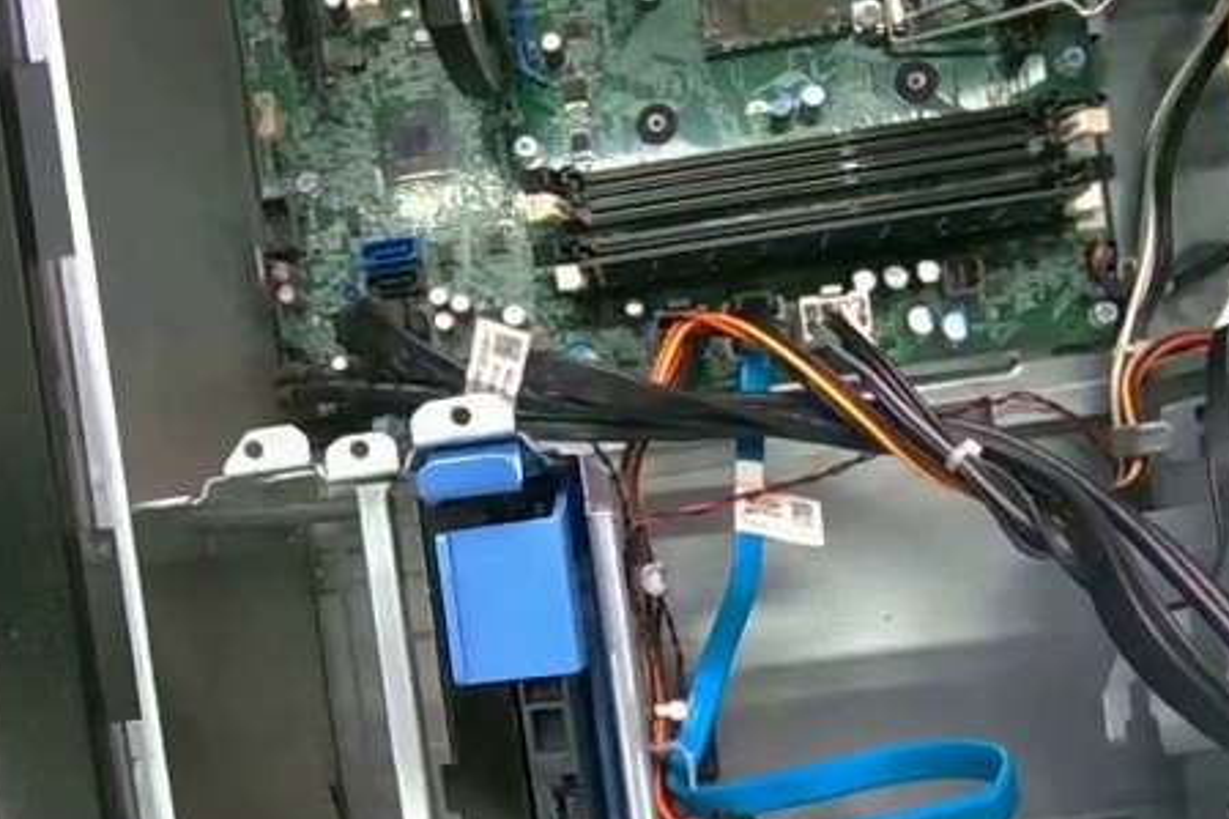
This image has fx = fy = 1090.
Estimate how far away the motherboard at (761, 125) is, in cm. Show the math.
True span ≈ 24.2 cm
Opposite edges: (252, 130), (1103, 122)
Apparent span = √((1103 - 252)² + (130 - 122)²) = 851 px
Depth = focal length × true span / apparent span = 1090 × 24.2 / 851 = 31.0 cm
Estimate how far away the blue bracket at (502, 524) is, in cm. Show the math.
True span ≈ 4.0 cm
Opposite edges: (486, 443), (532, 677)
Apparent span = √((532 - 486)² + (677 - 443)²) = 238 px
Depth = focal length × true span / apparent span = 1090 × 4.0 / 238 = 18.3 cm
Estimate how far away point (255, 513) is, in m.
0.271
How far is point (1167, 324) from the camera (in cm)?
31.2
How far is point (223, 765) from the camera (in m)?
0.249
